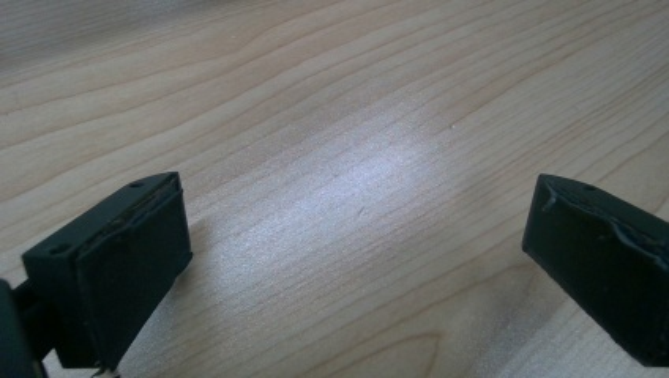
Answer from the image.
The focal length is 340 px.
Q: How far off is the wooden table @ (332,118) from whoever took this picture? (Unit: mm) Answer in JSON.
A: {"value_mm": 126}
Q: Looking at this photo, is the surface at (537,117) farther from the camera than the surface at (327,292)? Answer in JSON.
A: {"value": true}
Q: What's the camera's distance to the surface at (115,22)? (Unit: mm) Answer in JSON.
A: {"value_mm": 134}
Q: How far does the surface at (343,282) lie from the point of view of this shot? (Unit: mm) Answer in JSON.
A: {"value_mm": 102}
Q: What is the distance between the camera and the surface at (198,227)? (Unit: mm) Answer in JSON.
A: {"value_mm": 105}
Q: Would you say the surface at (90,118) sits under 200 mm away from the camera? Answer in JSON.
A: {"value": true}
